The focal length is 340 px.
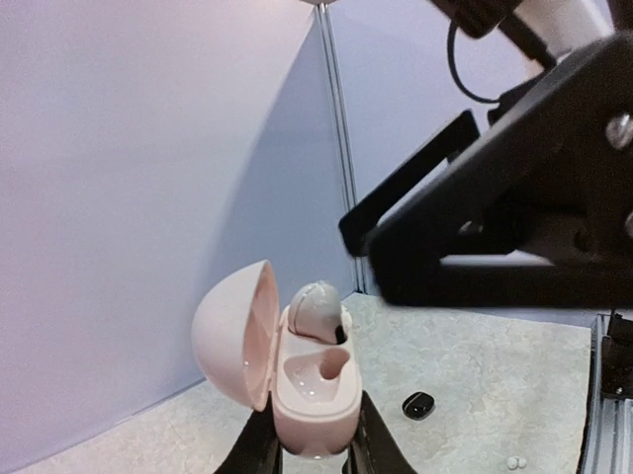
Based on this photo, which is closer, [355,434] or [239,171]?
[355,434]

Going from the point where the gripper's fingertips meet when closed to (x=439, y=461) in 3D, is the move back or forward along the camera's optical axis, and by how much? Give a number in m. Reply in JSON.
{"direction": "forward", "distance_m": 0.289}

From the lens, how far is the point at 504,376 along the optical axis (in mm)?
522

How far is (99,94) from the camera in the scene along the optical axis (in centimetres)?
50.7

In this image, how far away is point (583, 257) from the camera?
0.225ft

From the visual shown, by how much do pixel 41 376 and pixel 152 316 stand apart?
264mm

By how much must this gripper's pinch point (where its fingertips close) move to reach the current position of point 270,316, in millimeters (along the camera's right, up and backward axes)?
(-12, 29, 2)

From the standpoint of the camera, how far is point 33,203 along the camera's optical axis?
438 millimetres

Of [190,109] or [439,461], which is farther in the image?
[190,109]

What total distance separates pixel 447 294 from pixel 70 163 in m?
0.64

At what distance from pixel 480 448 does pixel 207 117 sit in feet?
2.64

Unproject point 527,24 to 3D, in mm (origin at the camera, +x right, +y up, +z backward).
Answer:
(73, 71, -84)

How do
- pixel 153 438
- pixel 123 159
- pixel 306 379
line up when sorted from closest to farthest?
pixel 306 379
pixel 153 438
pixel 123 159

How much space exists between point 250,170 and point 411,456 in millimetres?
672

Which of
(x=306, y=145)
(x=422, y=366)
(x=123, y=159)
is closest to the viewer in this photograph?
(x=123, y=159)

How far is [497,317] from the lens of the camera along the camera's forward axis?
28.84 inches

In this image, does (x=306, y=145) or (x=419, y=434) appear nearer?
(x=419, y=434)

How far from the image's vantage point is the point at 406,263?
0.217 feet

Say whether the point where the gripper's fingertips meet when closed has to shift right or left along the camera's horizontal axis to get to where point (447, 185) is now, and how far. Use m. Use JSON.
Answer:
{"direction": "right", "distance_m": 0.026}

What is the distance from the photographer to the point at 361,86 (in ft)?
3.05

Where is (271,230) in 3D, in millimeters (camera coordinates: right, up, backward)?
(-105, 3, -832)

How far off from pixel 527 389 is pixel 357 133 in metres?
0.81

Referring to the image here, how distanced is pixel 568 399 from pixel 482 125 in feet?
2.05

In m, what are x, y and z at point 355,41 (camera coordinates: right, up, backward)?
(0.125, 0.570, -0.897)

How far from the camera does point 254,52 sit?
2.503 feet

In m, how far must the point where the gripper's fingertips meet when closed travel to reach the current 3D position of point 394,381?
0.57

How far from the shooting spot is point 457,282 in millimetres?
64
